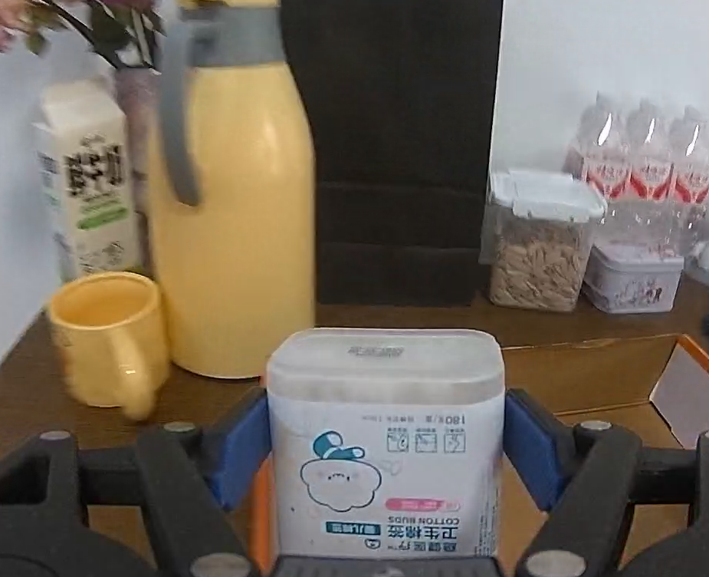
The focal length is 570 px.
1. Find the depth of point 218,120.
About 38.7 cm.
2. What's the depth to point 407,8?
Depth: 48.3 cm.
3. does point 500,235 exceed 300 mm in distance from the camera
yes
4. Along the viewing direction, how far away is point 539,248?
The camera is 56.3 cm from point 539,248.
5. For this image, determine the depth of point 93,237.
Approximately 50.3 cm.
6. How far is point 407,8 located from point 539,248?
Roughly 27.2 cm in a straight line.
